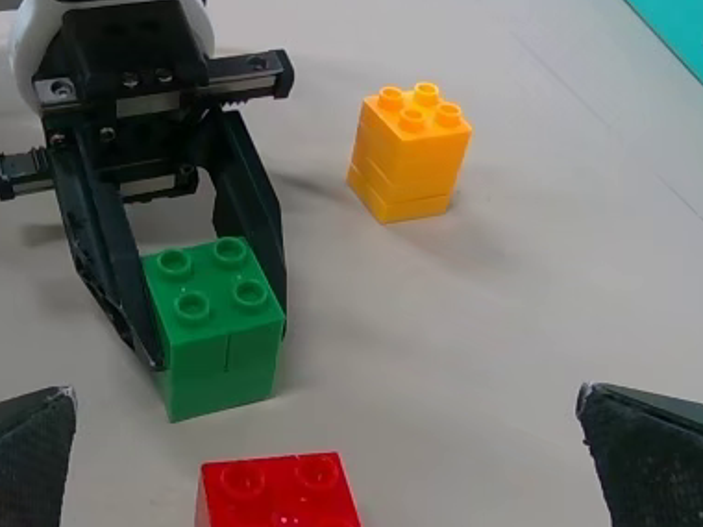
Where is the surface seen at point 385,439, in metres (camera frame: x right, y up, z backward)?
(0.010, -0.050, -0.208)

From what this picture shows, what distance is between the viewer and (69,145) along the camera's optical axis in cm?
20.8

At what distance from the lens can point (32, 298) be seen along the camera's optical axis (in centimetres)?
21.5

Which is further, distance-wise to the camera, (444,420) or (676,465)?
(444,420)

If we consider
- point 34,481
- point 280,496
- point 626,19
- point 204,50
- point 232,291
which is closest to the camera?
point 34,481

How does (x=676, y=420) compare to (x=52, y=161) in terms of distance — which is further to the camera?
(x=52, y=161)

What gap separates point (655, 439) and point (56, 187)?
176 mm

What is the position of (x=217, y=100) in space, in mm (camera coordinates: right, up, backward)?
(-41, 50, -227)

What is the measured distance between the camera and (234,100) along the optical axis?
231mm

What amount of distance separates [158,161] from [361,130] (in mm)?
86

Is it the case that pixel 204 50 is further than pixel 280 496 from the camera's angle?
Yes

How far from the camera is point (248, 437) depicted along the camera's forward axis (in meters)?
0.20

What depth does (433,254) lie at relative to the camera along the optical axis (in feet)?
0.92

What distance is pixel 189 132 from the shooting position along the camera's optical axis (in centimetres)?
23.3

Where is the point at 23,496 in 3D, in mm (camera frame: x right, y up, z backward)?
(-35, -25, -74)

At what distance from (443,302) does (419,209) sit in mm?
48

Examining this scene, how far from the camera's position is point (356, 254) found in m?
0.27

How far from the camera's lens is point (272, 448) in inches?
7.73

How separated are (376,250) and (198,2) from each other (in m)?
0.10

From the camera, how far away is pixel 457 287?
0.27m

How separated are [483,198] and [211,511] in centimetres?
20.9

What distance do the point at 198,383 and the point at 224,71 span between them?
0.317ft

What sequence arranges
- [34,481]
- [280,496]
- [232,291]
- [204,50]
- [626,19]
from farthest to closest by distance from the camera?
[626,19], [204,50], [232,291], [280,496], [34,481]
